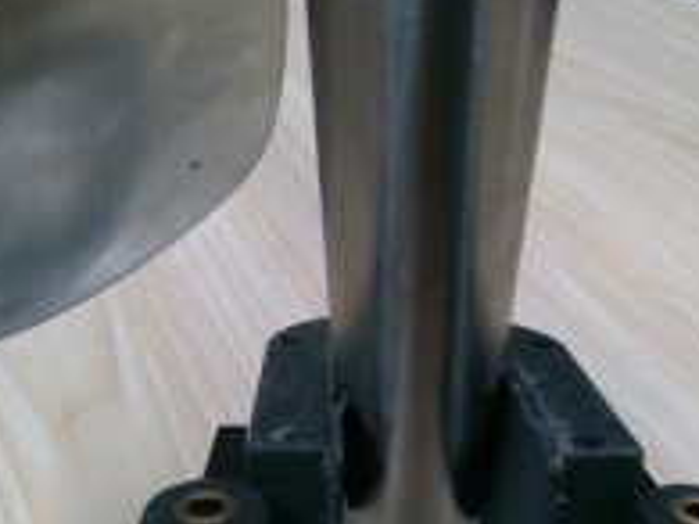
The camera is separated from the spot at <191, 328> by 23.8 centimeters.
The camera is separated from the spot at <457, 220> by 6.1 centimeters.
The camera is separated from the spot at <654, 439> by 20.3 centimeters.
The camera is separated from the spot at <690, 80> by 34.6 centimeters.
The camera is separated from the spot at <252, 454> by 7.1 centimeters.
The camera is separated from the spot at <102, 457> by 20.2 centimeters.
